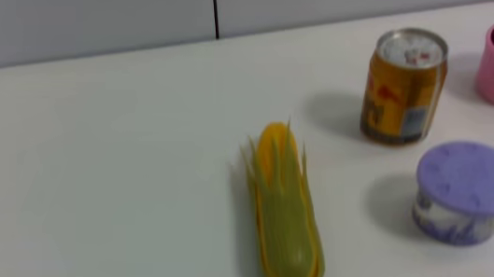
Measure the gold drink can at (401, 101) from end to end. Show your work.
Physical span ≈ 10.4 cm
Edge pixels: (395, 144), (414, 29)
Span in pixels = sqrt((414 - 395)^2 + (144 - 29)^2) = 117 px
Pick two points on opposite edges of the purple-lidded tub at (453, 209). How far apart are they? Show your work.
Physical span ≈ 8.4 cm
Edge pixels: (453, 142), (453, 243)
Span in pixels = 243 - 142 = 101 px
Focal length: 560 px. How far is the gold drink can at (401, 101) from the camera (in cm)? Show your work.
Distance = focal length * physical span / span in pixels = 560 * 10.4 / 117 = 49.8 cm
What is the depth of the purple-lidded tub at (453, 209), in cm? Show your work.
Distance = focal length * physical span / span in pixels = 560 * 8.4 / 101 = 46.6 cm
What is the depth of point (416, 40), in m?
0.501
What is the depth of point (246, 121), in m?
0.600
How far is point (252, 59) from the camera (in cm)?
67.8
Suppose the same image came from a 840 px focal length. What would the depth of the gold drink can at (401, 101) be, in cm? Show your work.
Distance = focal length * physical span / span in pixels = 840 * 10.4 / 117 = 74.7 cm
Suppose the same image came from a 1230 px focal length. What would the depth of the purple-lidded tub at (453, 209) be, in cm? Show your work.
Distance = focal length * physical span / span in pixels = 1230 * 8.4 / 101 = 102.3 cm
